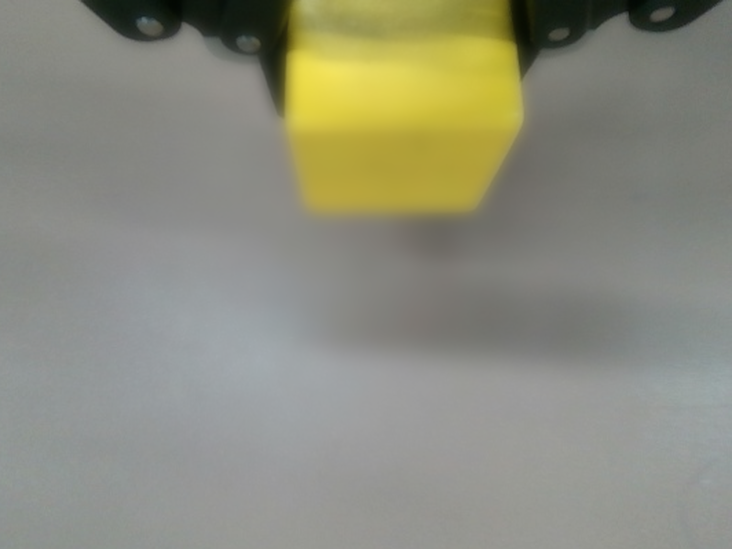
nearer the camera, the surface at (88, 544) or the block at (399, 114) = The block at (399, 114)
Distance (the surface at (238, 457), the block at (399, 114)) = 195 mm
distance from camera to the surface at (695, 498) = 252 mm
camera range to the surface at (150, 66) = 274 mm
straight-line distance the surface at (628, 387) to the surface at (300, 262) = 171 mm
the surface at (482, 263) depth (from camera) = 264 mm
